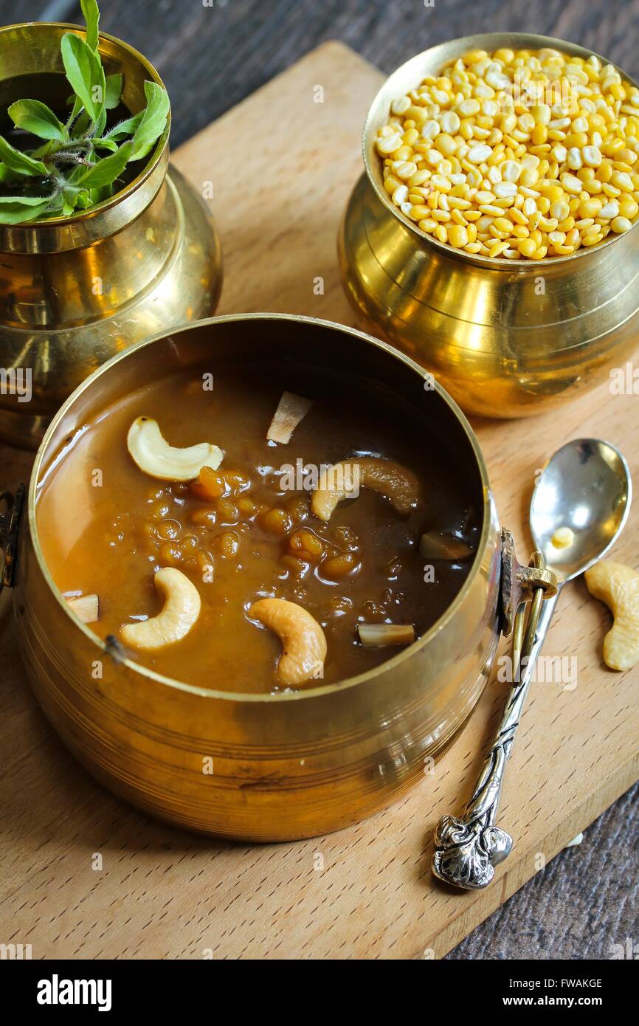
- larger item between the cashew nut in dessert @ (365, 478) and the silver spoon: the silver spoon
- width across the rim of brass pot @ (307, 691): 11 cm
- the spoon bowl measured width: 3 cm
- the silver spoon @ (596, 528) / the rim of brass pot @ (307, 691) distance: 14 cm
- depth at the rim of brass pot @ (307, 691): 40 cm
